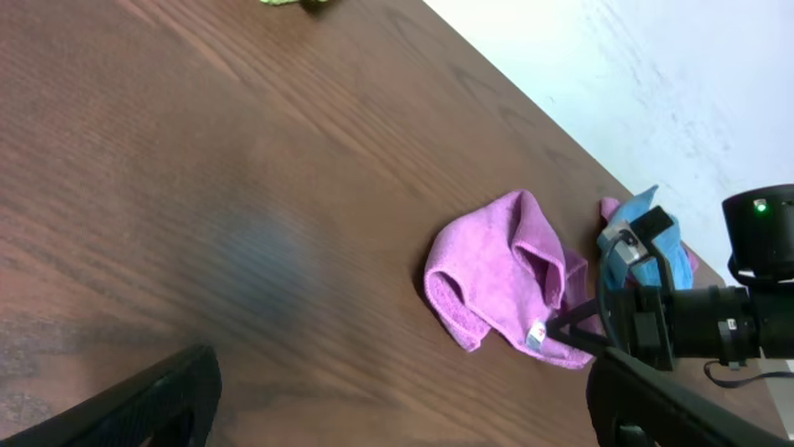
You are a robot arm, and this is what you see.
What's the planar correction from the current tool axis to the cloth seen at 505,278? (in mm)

98 mm to the right, then 137 mm down

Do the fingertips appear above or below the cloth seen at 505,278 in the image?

Below

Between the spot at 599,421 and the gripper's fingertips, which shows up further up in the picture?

The gripper's fingertips

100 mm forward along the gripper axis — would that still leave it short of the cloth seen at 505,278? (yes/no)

Yes

